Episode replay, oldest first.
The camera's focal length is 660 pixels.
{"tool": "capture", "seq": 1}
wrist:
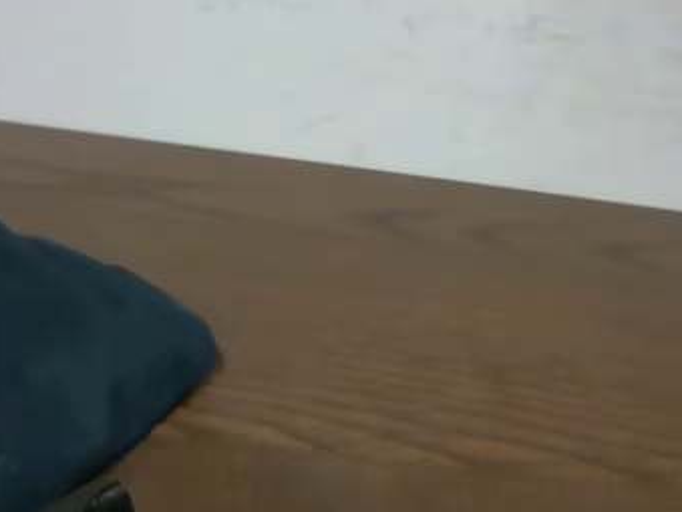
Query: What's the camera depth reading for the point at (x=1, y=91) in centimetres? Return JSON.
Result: {"answer_cm": 64.3}
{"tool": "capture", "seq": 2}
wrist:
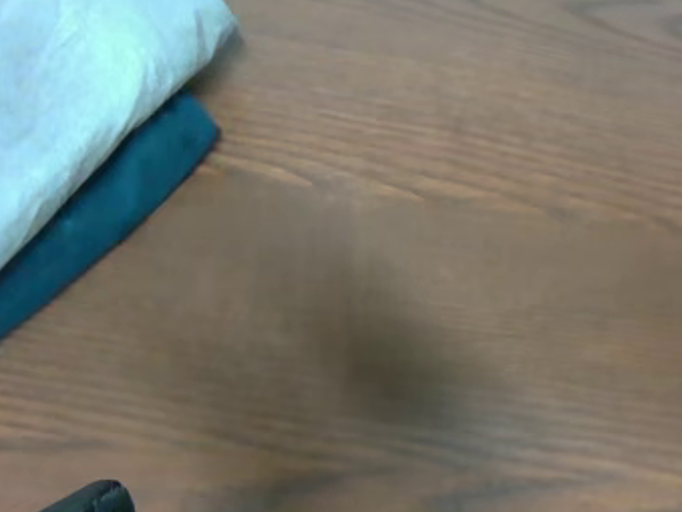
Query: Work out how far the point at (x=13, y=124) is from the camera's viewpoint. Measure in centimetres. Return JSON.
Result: {"answer_cm": 36.7}
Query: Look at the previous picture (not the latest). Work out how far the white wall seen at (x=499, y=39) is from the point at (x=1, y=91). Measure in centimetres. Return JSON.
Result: {"answer_cm": 44.6}
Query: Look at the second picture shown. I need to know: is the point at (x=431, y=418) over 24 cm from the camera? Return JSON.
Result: {"answer": true}
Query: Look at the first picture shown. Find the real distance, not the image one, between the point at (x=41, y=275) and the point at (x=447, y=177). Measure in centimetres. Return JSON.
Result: {"answer_cm": 36.6}
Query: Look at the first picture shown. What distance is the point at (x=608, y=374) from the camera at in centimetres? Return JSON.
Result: {"answer_cm": 37.6}
